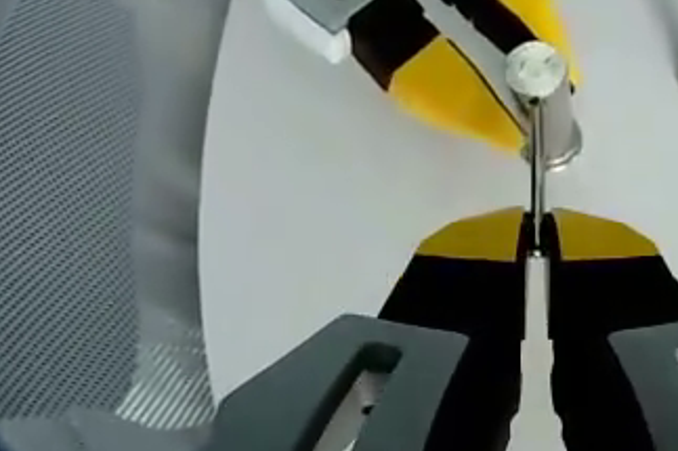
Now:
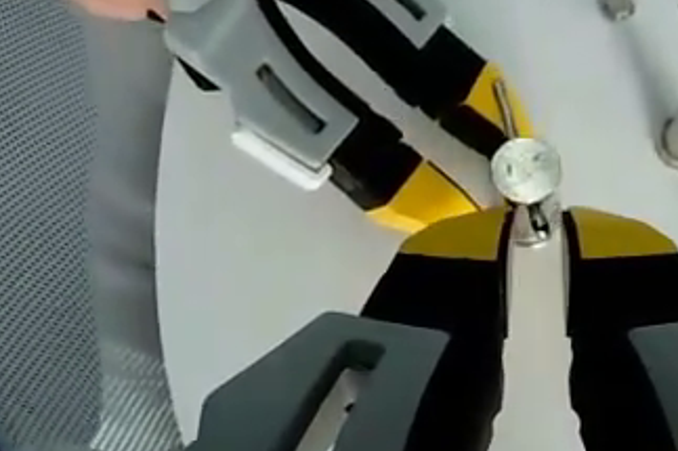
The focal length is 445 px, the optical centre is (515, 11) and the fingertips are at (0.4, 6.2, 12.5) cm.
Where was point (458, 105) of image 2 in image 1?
out of view
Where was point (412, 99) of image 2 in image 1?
out of view
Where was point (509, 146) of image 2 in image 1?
[526, 47]
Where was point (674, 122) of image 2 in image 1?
out of view
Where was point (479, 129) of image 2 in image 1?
[504, 24]
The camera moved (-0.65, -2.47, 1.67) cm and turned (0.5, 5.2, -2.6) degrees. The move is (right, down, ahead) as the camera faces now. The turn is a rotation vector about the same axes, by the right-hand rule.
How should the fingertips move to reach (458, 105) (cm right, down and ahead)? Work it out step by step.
Same point in image 1: out of view, so can't triangulate
Depth by eye ~ 14.8 cm
Right of the camera = (x - centre x) * depth / focal length = (458 - 515) * 14.8 / 445 = -1.9 cm
Down from the camera = (y - centre y) * depth / focal length = (105 - 11) * 14.8 / 445 = 3.1 cm
Offset = (right, down, depth) - fingertips = (-1.9, 3.1, 14.8) - (0.4, 6.2, 12.5) = (-2.3, -3.1, 2.3) cm
Between the fingers? no
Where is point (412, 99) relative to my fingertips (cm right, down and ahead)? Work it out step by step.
Same point in image 1: out of view, so can't triangulate
Depth by eye ~ 15.3 cm
Right of the camera = (x - centre x) * depth / focal length = (412 - 515) * 15.3 / 445 = -3.5 cm
Down from the camera = (y - centre y) * depth / focal length = (99 - 11) * 15.3 / 445 = 3.0 cm
Offset = (right, down, depth) - fingertips = (-3.5, 3.0, 15.3) - (0.4, 6.2, 12.5) = (-3.9, -3.2, 2.8) cm
Between the fingers? no
